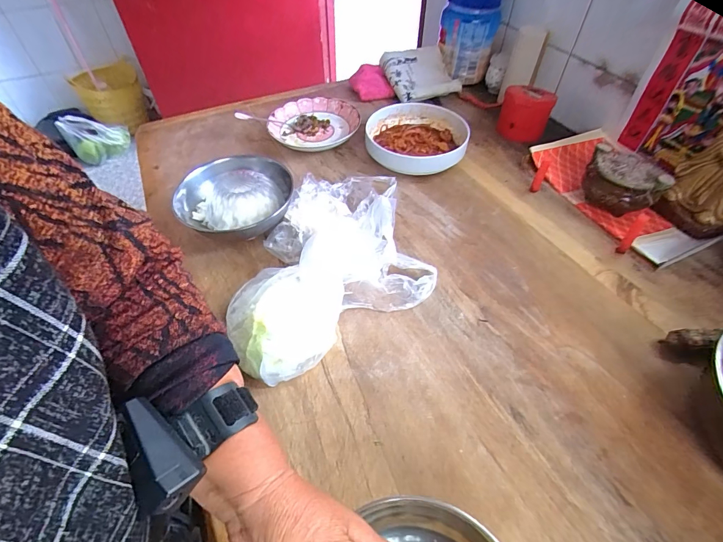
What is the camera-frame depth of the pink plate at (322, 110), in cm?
84.5
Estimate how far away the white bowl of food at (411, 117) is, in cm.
78.1
